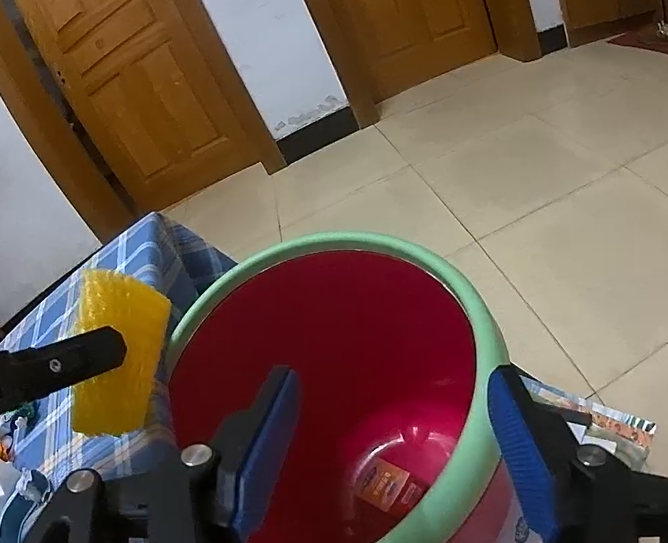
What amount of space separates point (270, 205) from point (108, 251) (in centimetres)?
119.1

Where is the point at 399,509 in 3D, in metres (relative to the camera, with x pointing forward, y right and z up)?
(0.331, 0.053, -0.213)

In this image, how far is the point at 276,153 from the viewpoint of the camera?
1773 mm

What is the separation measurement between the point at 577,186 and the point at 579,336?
493mm

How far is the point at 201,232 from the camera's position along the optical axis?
1726mm

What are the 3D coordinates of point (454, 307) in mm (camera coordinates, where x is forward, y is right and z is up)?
(239, 70, -21)

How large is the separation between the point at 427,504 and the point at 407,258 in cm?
15.7

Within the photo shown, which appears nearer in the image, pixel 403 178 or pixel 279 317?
pixel 279 317

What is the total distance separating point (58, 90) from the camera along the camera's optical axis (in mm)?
1661

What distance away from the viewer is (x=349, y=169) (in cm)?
155.0

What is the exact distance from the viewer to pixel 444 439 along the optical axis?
388 mm

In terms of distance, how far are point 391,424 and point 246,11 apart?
1.57 metres

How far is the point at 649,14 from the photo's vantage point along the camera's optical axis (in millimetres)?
1520

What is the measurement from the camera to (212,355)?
1.052 feet

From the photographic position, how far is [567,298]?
76.5cm

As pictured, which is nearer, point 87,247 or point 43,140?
point 43,140

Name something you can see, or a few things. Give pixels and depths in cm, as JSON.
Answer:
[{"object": "bucket", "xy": [485, 332], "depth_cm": 18.8}, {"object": "orange packet", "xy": [393, 483], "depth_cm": 34.8}, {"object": "cloth", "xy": [144, 249], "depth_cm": 39.0}, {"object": "sleeve", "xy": [141, 363], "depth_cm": 18.4}]

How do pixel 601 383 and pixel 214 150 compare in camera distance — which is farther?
pixel 214 150
